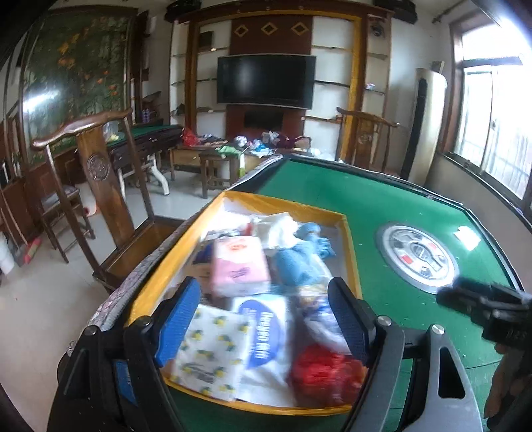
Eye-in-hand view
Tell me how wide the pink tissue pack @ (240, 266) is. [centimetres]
5.7cm
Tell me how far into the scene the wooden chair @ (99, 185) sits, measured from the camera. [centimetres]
51.7cm
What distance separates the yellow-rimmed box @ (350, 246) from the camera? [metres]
0.272m
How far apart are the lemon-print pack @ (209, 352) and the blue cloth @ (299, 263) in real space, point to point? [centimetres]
12.5cm
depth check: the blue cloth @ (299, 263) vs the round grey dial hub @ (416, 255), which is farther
The round grey dial hub
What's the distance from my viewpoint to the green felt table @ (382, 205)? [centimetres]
48.0cm
